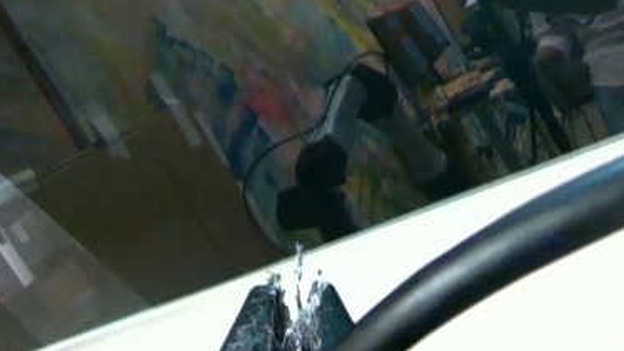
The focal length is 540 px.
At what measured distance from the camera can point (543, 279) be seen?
32.4 cm

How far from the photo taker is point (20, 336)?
0.76 m

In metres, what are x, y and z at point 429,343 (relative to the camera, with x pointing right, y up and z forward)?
(0.077, -0.111, 0.372)

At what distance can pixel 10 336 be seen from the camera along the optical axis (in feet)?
2.53

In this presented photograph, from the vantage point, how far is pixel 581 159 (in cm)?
33.4

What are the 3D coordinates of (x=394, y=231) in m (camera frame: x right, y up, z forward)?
(0.058, -0.039, 0.396)

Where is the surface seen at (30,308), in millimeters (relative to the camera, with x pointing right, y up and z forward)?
(-398, -187, 755)

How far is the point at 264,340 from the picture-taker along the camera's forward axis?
0.08 metres

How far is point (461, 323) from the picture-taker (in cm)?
35.7

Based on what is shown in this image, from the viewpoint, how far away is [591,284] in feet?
1.03

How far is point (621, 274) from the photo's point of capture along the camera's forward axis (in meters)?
0.30

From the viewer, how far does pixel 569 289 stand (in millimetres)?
320
